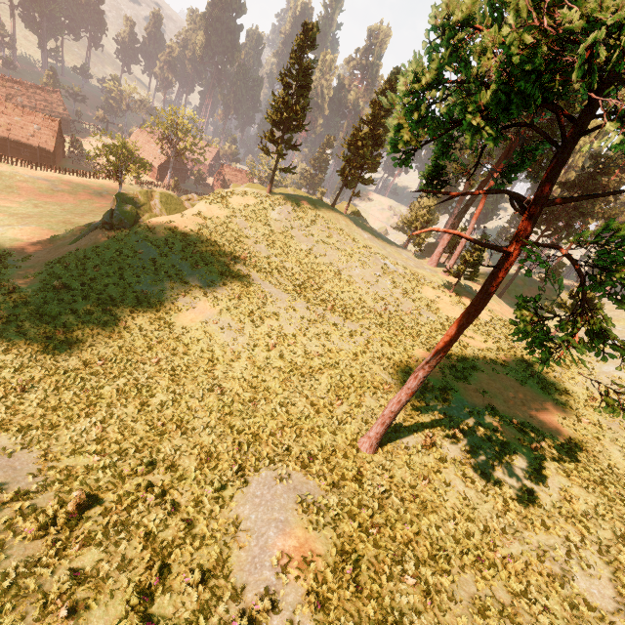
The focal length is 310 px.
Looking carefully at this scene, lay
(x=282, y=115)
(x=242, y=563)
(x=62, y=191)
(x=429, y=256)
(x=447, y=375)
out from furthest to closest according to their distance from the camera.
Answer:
(x=429, y=256), (x=62, y=191), (x=282, y=115), (x=447, y=375), (x=242, y=563)

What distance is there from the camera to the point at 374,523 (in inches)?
436

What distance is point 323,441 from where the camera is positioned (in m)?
14.3

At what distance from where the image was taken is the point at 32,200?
42625 mm

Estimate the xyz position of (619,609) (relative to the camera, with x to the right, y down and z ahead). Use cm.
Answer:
(935, 905, 952)

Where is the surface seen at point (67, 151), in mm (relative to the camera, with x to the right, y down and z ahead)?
(-52938, -34763, 67625)

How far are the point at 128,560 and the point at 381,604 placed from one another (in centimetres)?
703

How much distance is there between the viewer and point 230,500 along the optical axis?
11133 millimetres

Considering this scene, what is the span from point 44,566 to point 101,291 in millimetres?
17360

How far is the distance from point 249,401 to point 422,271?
30.7 meters

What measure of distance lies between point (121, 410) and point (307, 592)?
1130cm

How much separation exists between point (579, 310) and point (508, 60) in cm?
553

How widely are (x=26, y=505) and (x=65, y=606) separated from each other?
3.77m

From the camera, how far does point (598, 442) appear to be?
17766mm

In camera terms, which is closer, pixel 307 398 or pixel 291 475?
pixel 291 475

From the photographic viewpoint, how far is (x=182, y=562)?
353 inches

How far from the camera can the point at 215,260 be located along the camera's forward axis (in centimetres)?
2580

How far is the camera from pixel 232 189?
3638 centimetres

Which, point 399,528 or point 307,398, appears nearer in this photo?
point 399,528

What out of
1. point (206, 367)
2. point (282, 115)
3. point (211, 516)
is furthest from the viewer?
point (282, 115)

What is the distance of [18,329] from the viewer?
18016 mm

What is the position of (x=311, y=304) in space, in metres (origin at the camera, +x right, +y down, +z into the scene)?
(-0.12, -0.66, 24.83)

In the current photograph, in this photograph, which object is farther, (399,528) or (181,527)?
(399,528)
